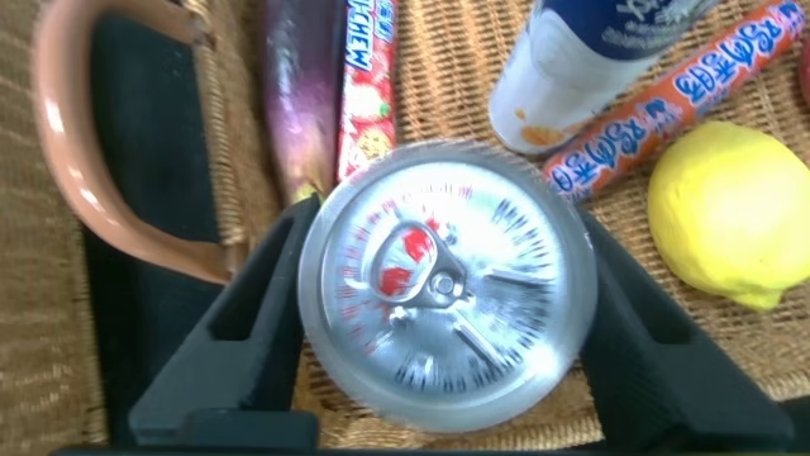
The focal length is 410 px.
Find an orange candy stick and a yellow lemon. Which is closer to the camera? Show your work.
Orange candy stick: pixel (671, 101), depth ≈ 20.9 cm
Yellow lemon: pixel (735, 209), depth ≈ 17.8 cm
Depths: 17.8 < 20.9
Closer to the camera: yellow lemon
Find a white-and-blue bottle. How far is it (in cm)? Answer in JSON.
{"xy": [595, 65], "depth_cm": 13.9}
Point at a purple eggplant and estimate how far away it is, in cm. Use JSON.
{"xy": [298, 95], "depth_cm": 21.3}
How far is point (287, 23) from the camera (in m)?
0.216
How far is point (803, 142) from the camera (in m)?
0.234
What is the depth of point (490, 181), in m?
0.084
